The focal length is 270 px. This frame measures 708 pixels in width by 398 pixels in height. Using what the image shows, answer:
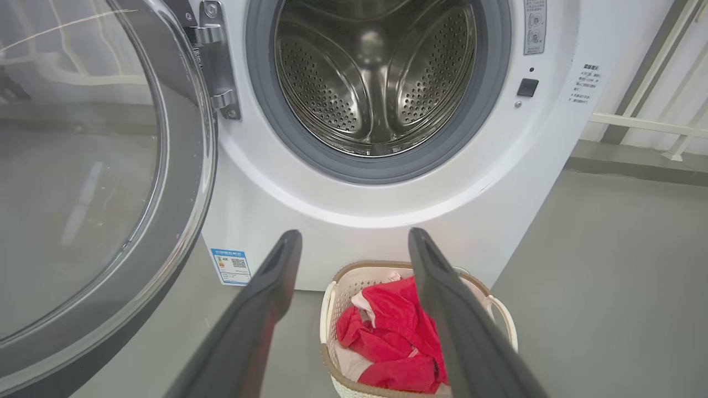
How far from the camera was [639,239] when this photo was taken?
92.4 centimetres

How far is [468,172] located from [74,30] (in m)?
0.487

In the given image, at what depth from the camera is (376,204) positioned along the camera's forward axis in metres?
0.499

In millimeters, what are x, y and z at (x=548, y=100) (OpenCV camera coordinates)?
(271, -161, 375)

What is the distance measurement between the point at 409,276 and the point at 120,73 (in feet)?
1.739

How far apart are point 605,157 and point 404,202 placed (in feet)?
4.770

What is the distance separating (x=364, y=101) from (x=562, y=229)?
32.38 inches

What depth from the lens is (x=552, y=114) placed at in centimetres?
37.6

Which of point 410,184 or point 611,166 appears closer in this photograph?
point 410,184

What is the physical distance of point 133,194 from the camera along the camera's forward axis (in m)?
0.267

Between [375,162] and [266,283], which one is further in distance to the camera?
[375,162]

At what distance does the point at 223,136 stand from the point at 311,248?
260mm

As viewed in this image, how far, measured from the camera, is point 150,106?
25.6 cm

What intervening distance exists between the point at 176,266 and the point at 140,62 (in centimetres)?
18.9

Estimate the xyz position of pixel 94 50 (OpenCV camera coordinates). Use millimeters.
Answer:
(-210, -130, 201)

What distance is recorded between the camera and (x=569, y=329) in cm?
63.3

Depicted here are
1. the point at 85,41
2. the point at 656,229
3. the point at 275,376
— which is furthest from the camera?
the point at 656,229

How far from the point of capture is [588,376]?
1.786 ft

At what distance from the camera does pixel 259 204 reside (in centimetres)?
48.2

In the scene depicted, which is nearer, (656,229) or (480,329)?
(480,329)

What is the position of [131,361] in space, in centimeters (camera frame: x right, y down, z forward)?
(-44.4, 29.3, 50.6)

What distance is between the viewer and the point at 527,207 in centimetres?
47.3

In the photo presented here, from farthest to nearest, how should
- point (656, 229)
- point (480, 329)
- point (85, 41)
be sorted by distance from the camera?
1. point (656, 229)
2. point (85, 41)
3. point (480, 329)
